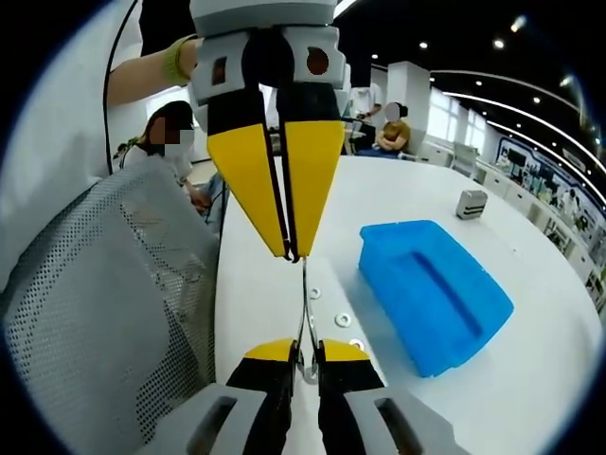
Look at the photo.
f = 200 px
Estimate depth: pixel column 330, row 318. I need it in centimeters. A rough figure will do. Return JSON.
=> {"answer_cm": 18}
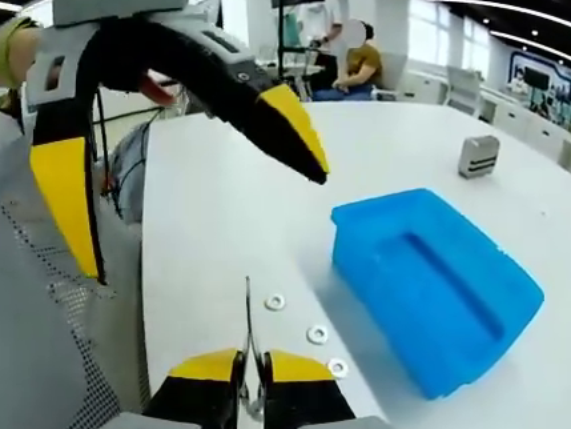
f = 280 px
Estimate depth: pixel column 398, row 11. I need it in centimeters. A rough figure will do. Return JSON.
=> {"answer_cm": 290}
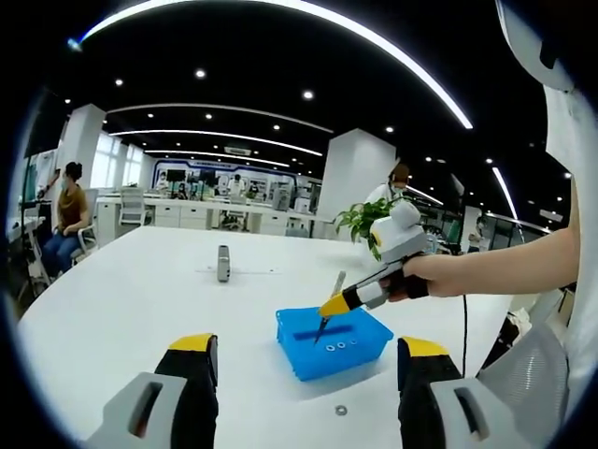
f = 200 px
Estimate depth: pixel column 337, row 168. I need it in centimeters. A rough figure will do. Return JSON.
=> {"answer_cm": 329}
